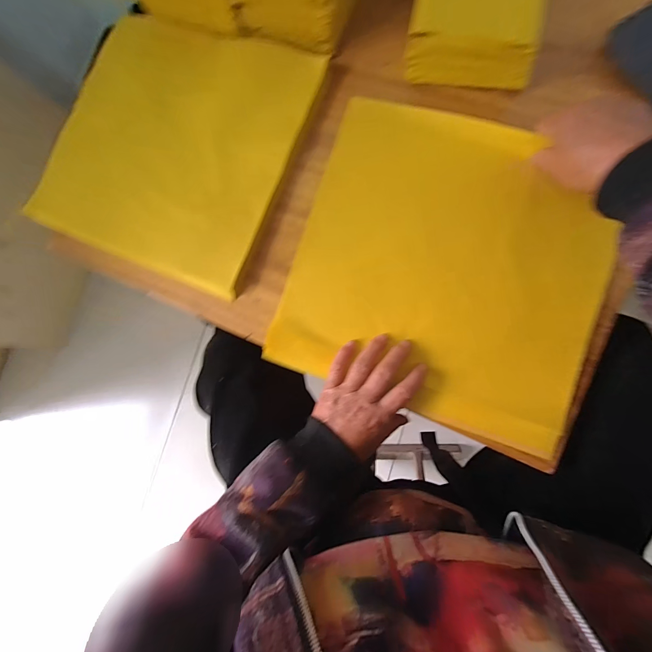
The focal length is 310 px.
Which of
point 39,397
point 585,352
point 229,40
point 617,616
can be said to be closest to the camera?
point 617,616

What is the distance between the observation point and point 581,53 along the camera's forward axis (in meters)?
0.326

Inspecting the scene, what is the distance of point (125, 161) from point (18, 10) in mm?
1108

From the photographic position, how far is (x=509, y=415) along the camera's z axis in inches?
12.21

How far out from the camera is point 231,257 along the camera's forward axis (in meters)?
0.380

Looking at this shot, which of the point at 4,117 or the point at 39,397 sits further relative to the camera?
the point at 39,397

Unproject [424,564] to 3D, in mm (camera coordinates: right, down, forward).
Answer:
(77, 183, 239)

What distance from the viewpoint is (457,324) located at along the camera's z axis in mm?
333

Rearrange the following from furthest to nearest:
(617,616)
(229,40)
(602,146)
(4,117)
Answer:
(4,117) → (229,40) → (602,146) → (617,616)

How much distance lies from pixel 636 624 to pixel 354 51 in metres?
0.543

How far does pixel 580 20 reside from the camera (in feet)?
1.089

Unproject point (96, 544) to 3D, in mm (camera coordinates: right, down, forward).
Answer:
(-929, 893, 1350)

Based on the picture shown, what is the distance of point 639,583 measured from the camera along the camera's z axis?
16.2 cm

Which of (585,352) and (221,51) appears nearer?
(585,352)

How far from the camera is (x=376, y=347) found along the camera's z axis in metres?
0.323

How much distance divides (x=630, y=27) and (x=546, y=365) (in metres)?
0.359

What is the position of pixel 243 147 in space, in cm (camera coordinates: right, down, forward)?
(-9.8, -21.8, 39.0)

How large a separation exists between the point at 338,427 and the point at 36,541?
1.527m

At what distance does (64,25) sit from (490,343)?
63.15 inches

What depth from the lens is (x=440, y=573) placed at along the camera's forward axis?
22.7cm

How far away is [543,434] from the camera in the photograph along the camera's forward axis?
11.79 inches

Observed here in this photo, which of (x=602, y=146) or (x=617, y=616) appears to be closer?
(x=617, y=616)

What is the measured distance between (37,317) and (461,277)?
108.0 cm
